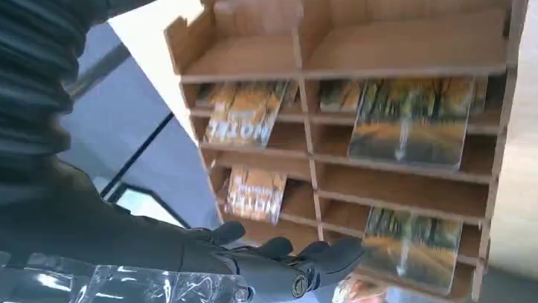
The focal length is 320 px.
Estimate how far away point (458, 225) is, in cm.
17.9
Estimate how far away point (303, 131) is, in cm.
20.7
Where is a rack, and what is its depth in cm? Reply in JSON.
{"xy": [302, 36], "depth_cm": 17.2}
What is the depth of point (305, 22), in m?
0.173
